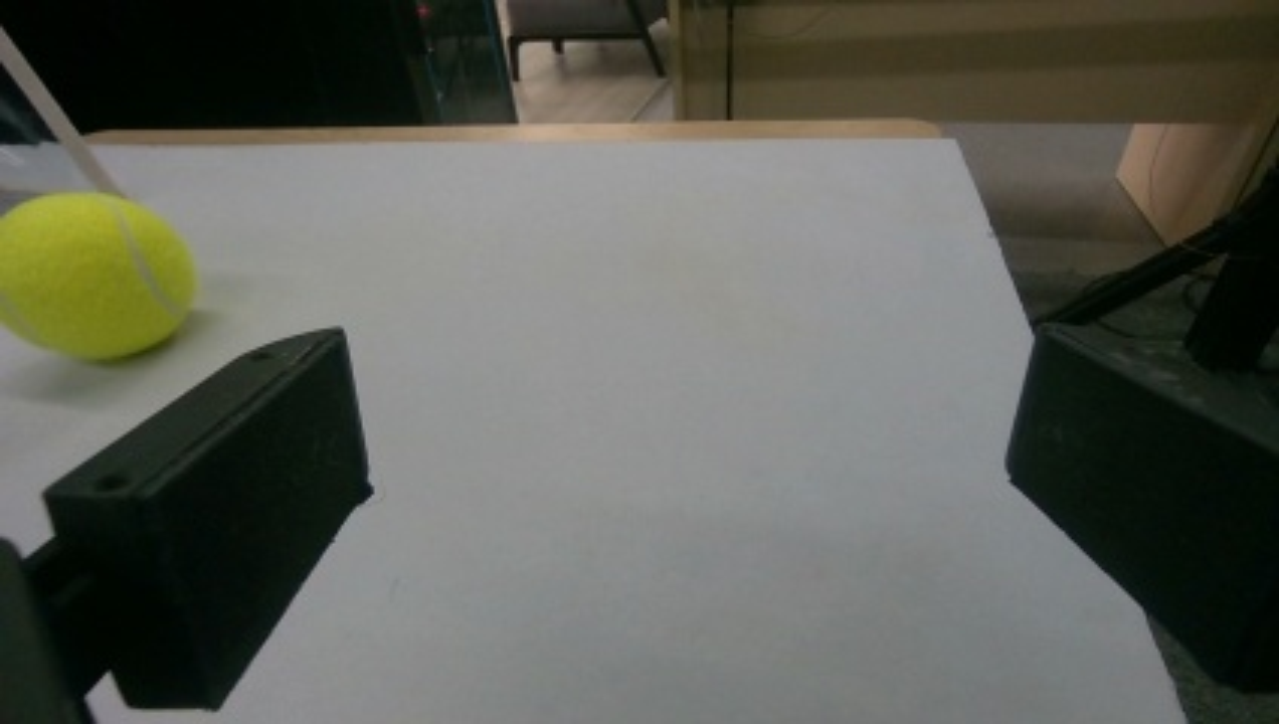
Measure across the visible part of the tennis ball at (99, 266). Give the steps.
Real size ≈ 6.4 cm
Endpoints: (99, 194), (99, 360)
Size in pixels = 360 - 194 = 166 px
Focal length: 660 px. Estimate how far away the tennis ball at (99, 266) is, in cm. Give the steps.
Distance from the camera = focal length * real size / size in pixels = 660 * 6.4 / 166 = 25.4 cm
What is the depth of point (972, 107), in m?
1.282
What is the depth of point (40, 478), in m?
0.219
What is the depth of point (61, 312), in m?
0.237
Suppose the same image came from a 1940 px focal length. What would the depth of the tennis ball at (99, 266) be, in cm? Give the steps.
Distance from the camera = focal length * real size / size in pixels = 1940 * 6.4 / 166 = 74.8 cm
